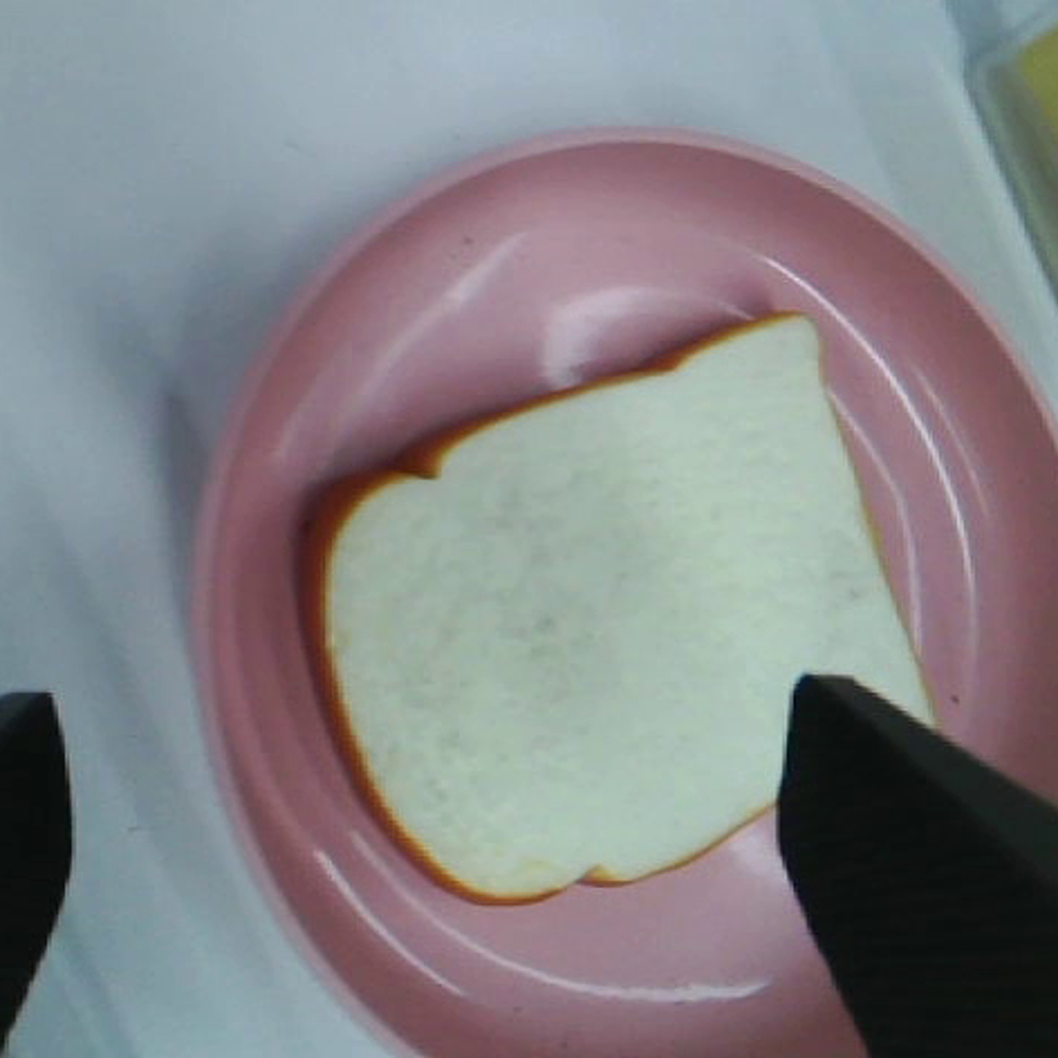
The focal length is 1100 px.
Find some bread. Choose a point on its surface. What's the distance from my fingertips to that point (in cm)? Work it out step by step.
Where the fingertips would meet: pixel (418, 761), depth ≈ 12.1 cm
Bread: pixel (570, 610), depth ≈ 23.0 cm
Forward = object depth − fingertip depth = 23.0 − 12.1 = 10.9 cm
Right of the fingertips ≈ 3.1 cm
Down from the fingertips ≈ -0.3 cm
Straight-line distance = √(forward² + right² + down²) = √(10.9² + 3.1² + (-0.3)²) = 11.3 cm
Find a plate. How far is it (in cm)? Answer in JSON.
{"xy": [565, 256], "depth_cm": 25.5}
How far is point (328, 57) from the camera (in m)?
0.25
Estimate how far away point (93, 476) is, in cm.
23.3
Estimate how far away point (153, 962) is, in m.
0.23
